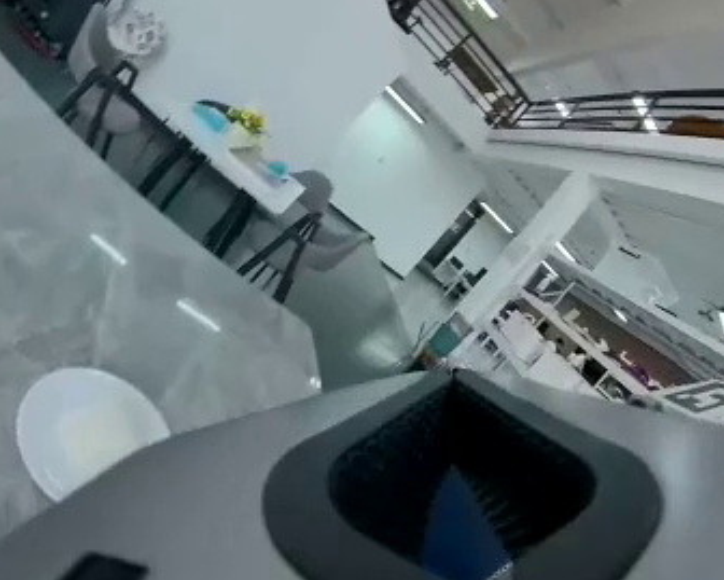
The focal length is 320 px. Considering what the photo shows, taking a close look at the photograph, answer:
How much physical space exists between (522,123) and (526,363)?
3.900 m

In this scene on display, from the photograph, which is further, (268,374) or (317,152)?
(317,152)

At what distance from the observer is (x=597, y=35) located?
321.5 centimetres

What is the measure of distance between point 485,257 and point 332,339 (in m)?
4.161

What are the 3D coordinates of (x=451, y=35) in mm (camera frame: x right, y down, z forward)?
(1189, -3811, 3792)

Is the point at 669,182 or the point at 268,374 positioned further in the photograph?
the point at 669,182

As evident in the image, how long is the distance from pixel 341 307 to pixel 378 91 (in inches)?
81.48

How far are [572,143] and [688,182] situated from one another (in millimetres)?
1370

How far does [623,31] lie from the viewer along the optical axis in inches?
105.92

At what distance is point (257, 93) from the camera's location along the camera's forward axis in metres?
2.616

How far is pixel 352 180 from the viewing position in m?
5.343

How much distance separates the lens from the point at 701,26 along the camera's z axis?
1.557 m

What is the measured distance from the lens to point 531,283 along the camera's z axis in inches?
101.88

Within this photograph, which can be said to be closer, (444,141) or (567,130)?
(567,130)

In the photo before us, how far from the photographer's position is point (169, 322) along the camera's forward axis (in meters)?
0.479

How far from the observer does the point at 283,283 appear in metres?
1.624

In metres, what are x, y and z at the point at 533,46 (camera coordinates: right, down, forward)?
(3.454, -5.102, 4.923)
